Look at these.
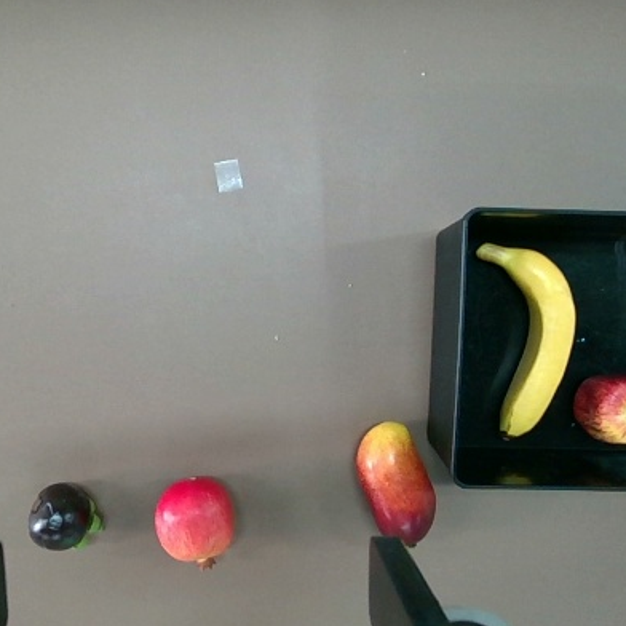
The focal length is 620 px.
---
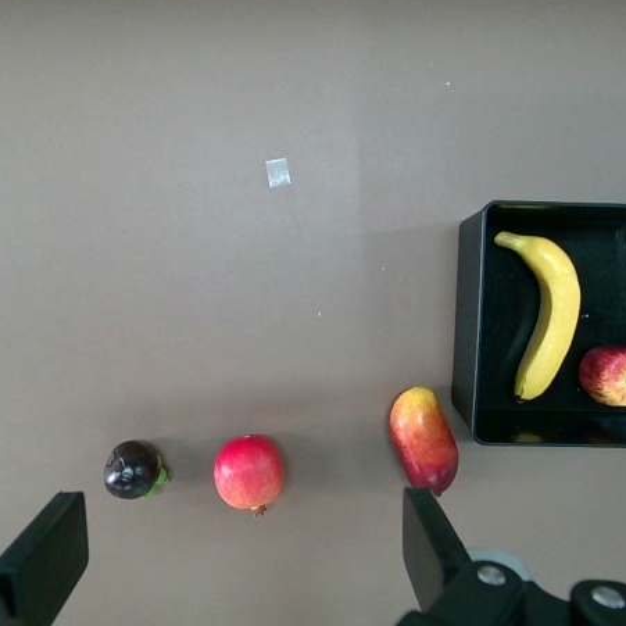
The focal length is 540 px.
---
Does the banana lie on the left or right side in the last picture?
Right.

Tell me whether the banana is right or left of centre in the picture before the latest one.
Right.

